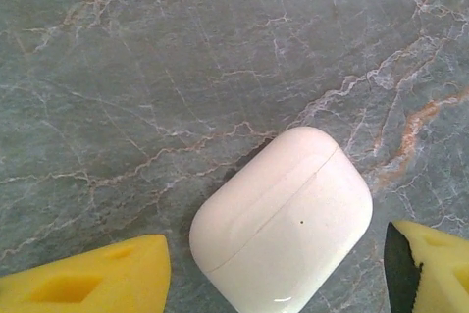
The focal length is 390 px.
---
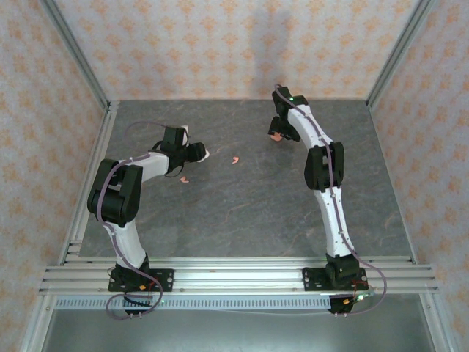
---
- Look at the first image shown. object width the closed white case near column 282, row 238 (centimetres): 6
